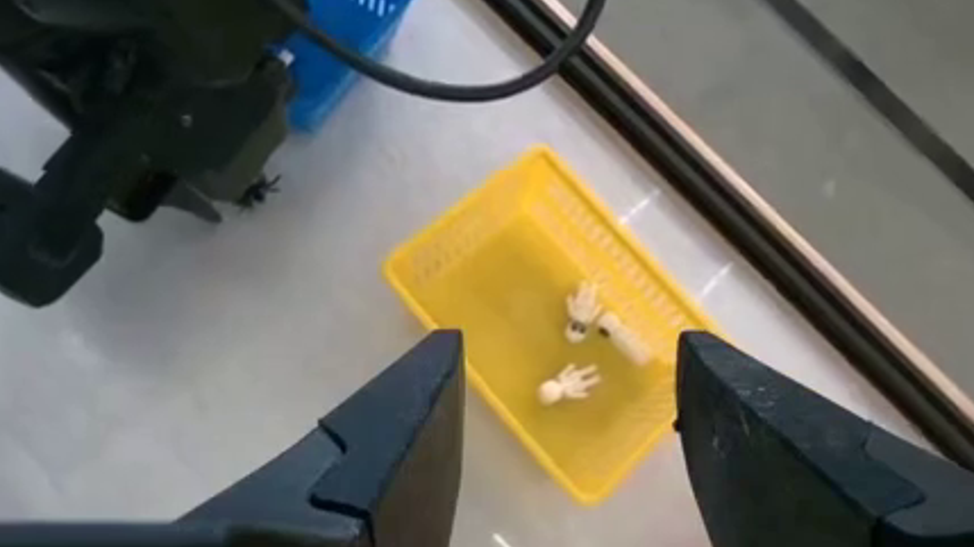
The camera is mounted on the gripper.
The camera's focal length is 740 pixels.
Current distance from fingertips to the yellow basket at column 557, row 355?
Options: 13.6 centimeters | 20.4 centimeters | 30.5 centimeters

30.5 centimeters

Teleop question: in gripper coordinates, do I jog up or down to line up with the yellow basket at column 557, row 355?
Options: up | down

down

